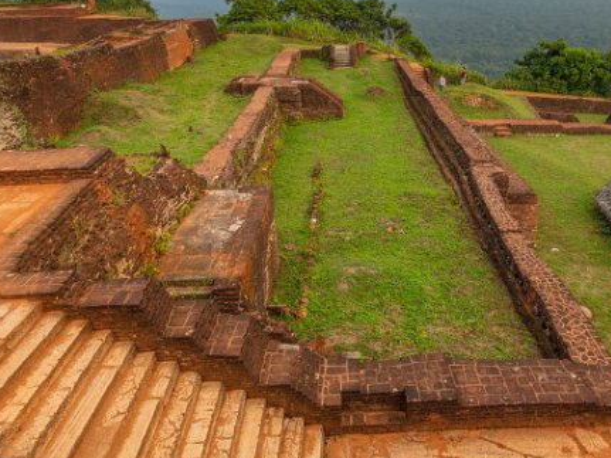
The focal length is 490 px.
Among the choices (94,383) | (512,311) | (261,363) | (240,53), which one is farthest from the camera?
(240,53)

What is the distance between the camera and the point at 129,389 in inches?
165

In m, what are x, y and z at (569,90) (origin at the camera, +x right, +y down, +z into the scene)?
(17.17, -9.03, 30.14)

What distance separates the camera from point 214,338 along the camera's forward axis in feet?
15.6

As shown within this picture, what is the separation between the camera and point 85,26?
71.4 feet

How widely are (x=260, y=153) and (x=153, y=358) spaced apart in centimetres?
747

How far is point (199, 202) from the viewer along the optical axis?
7642mm

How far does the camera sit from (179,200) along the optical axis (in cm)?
729

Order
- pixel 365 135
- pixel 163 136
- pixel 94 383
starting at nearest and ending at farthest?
1. pixel 94 383
2. pixel 163 136
3. pixel 365 135

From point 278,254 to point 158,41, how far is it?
11665 mm

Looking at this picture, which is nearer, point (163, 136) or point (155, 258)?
point (155, 258)

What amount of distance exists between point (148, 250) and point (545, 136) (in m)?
15.5

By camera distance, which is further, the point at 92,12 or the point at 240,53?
the point at 92,12

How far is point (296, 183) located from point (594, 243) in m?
6.55

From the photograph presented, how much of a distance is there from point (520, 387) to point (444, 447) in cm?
99

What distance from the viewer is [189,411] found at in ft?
14.1

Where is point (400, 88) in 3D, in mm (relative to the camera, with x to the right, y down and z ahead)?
(3681, -5378, 18321)

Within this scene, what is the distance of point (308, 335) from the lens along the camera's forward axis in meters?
6.65

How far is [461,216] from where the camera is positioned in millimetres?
9644

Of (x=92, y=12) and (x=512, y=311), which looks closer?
(x=512, y=311)

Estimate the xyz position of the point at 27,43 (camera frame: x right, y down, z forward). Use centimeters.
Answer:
(-1151, -780, 2136)

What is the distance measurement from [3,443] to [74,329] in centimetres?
108

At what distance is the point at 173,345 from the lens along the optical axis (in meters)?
4.56
